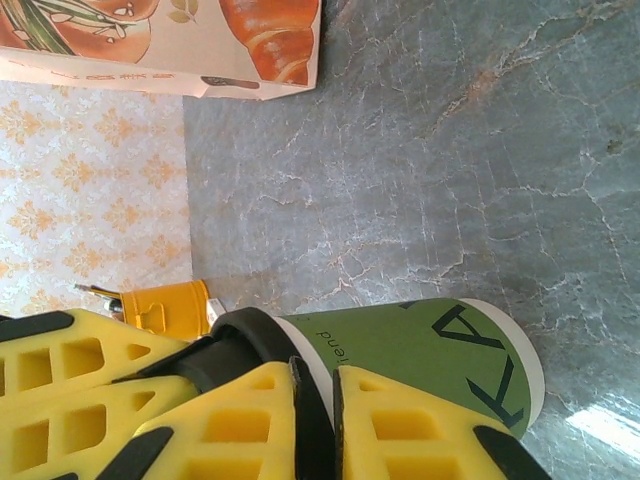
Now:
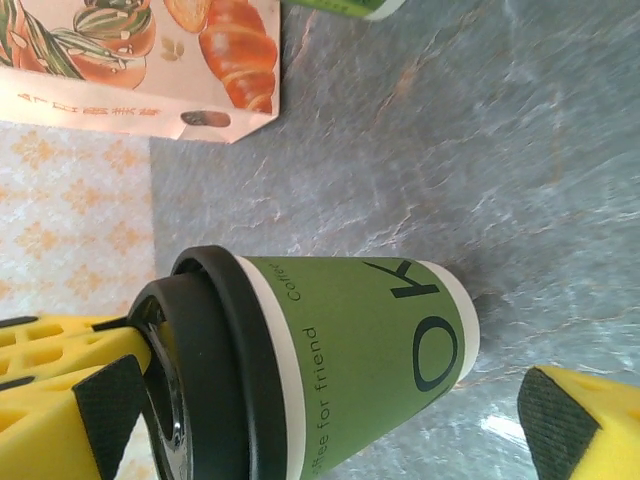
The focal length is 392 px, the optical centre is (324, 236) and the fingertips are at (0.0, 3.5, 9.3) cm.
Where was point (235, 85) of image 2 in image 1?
[263, 50]
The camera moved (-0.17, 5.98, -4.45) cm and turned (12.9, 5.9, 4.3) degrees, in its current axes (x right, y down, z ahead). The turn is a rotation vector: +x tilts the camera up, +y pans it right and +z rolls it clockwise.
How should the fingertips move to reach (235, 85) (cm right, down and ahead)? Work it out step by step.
Same point in image 1: (263, 50)
Lens distortion: small
Corrected for the turn = (263, 50) rotated by (-12.9, -5.9, -4.3) degrees = (217, 153)
Parallax in y = 153 - 85 = 68 px
Pixels from centre = 153 - 236 = -83 px
Depth = (focal length · move down - pixels from centre · move ahead) / parallax = (392 · 5.98 - (-83) · (-4.45)) / 68 = (2344.16 - 369.35) / 68 = 1974.81 / 68 = 29.0 cm
Right of the camera = (x - centre x) · depth / focal length = (235 - 324) · 29.0 / 392 = -6.6 cm
Down from the camera = (y - centre y) · depth / focal length = (85 - 236) · 29.0 / 392 = -11.2 cm
From the fingertips = (right, down, depth) - fingertips = (-6.6, -11.2, 29.0) - (0.0, 3.5, 9.3) = (-6.6, -14.7, 19.7) cm
Between the fingers? no
